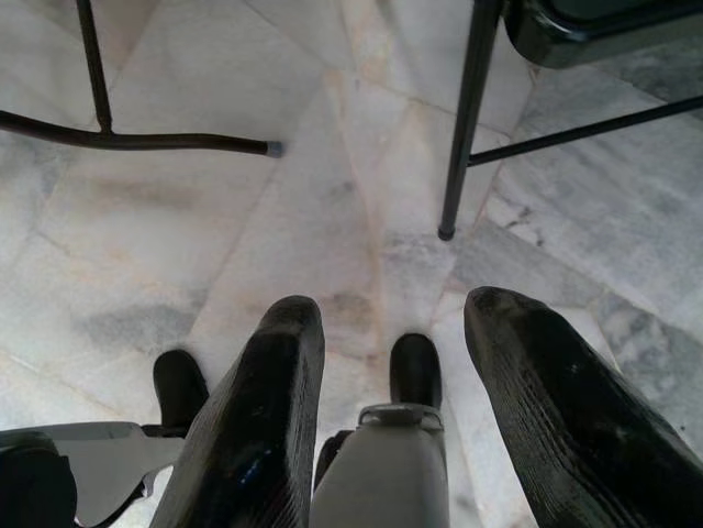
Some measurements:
the surface at [20, 200] camera range (mm): 735
distance camera to the surface at [185, 350] (mm): 678
point-to-point distance the surface at [78, 501]–the surface at [337, 344] (mm): 364
